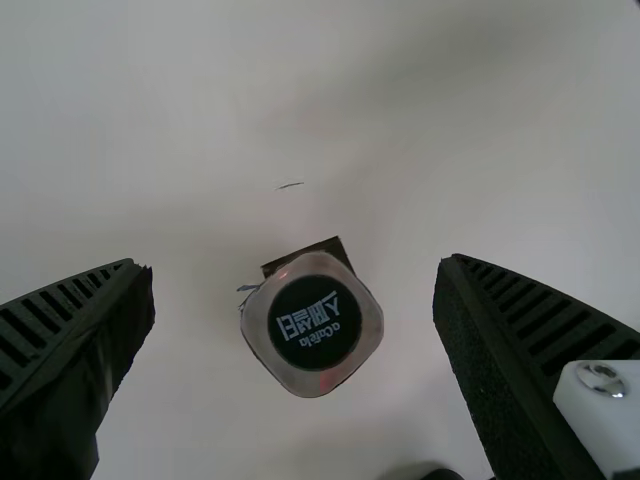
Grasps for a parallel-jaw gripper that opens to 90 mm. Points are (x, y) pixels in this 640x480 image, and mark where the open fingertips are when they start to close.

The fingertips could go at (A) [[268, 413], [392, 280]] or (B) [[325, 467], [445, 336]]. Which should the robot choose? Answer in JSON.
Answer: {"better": "A", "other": "misses"}

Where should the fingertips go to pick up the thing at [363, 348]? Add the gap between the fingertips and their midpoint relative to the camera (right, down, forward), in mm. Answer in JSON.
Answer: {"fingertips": [[247, 380], [373, 265]], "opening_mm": 80, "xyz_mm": [-4, 42, 185]}

